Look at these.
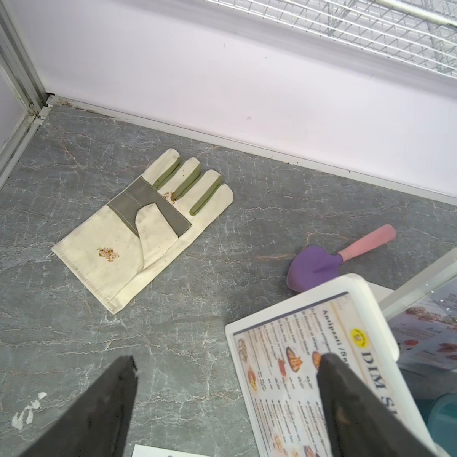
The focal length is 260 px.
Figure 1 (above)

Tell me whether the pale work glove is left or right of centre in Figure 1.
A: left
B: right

A

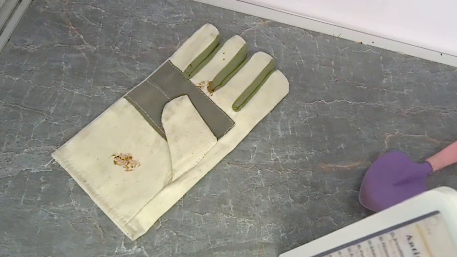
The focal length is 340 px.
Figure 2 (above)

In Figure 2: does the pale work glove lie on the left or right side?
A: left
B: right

A

